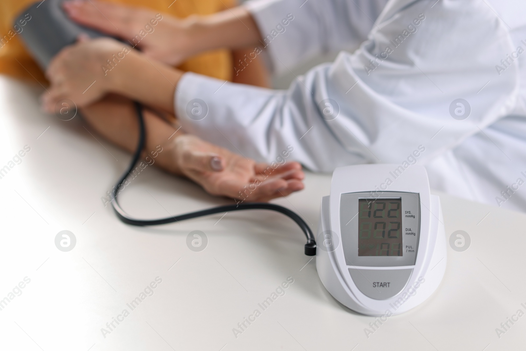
Tell me the width of the digital blood pressure monitor at column 380, row 239 in the real world. In mm, please.
119
Judging by the image, how wide do you think the blood pressure monitor display screen at column 380, row 227 is? In mm, please.
41
Measure the straight-line distance from the digital blood pressure monitor at column 380, row 239 to the start button at column 380, row 281. In mm, please.
44
What's the distance to the digital blood pressure monitor at column 380, row 239 from the camera position? In mm, please.
558
